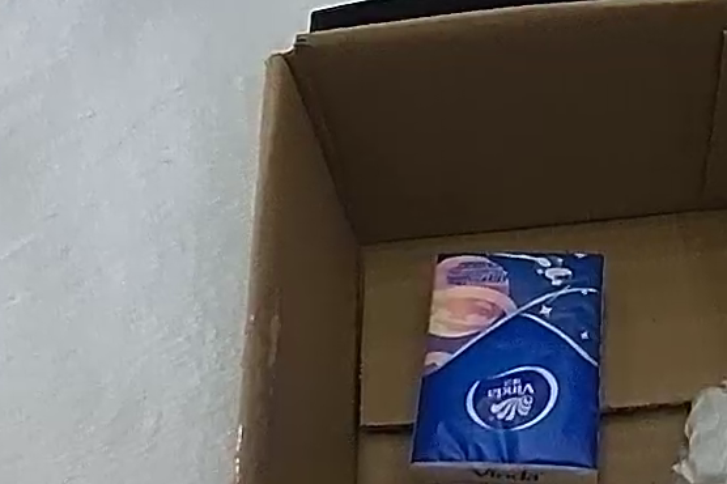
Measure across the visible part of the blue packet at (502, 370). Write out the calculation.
Real size ≈ 5.0 cm
Opposite edges: (423, 369), (599, 372)
Size in the image = √((599 − 423)² + (372 − 369)²) = 176 px
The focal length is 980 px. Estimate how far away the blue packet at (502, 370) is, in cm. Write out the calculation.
Distance = focal length × real size / size in the image = 980 × 5.0 / 176 = 27.8 cm
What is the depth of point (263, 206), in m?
0.24
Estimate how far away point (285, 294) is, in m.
0.24
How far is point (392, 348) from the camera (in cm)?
30.8
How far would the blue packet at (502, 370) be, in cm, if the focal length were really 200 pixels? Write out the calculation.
Distance = focal length × real size / size in the image = 200 × 5.0 / 176 = 5.7 cm
